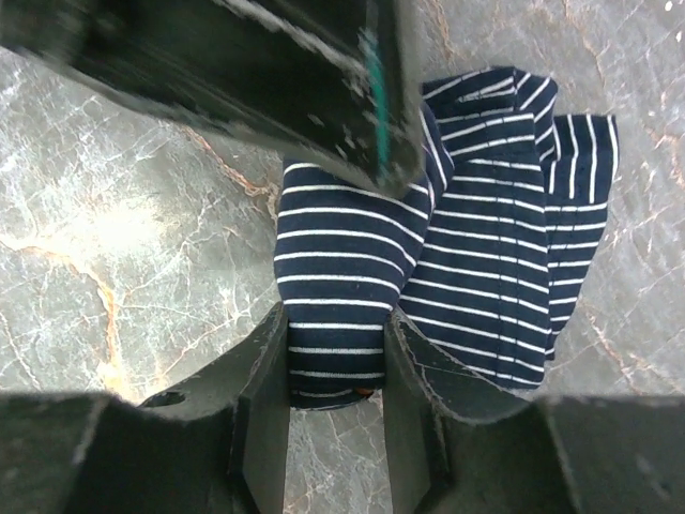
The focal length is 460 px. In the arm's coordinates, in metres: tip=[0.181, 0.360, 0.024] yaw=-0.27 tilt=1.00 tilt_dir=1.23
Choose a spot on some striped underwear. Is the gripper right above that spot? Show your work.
Striped underwear: pixel (469, 252)
Going straight down, the gripper lands at: (337, 310)
Offset right in the image ≈ 0.042 m
Offset up in the image ≈ 0.019 m
Image right, in the arm's axes = (cos(yaw), sin(yaw)) = (cos(-0.27), sin(-0.27)) = (0.964, -0.267)
Image up, in the arm's axes = (-sin(yaw), cos(yaw)) = (0.267, 0.964)
Move = offset right * image right + offset up * image up = 0.042 * (0.964, -0.267) + 0.019 * (0.267, 0.964) = (0.046, 0.007) m
New position = tip + move = (0.181, 0.360) + (0.046, 0.007) = (0.227, 0.367) m
Length of the move = sqrt(0.046^2 + 0.007^2) = 0.047 m
Lined up (within 0.02 m)? 0.047 >= 0.02, so no
